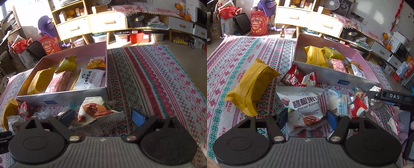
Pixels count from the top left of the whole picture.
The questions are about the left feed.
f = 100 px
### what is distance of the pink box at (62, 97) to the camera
167 mm.

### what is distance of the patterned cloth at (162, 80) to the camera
195 mm.

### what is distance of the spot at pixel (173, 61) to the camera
234 mm.

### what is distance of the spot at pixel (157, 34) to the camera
895 mm.

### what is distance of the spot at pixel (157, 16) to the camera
743 mm.

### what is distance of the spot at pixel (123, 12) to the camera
737 mm.

